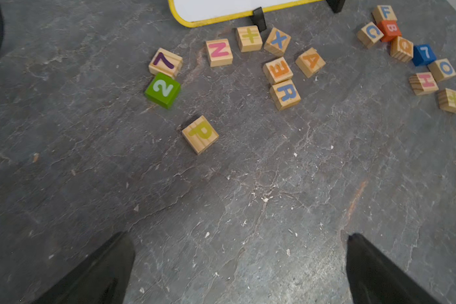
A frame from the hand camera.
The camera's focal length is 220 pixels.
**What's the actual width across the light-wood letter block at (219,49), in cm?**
approx. 3.1 centimeters

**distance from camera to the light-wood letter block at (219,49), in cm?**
approx. 28.6 centimeters

